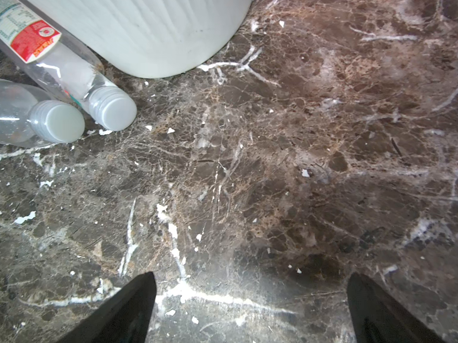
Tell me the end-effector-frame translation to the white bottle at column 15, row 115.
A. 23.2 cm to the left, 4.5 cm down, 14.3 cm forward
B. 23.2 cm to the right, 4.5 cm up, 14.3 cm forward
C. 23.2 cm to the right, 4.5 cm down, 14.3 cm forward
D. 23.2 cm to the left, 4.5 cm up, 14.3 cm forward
D.

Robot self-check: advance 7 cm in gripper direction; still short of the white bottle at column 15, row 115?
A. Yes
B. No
A.

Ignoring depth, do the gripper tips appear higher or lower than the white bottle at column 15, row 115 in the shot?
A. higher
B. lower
B.

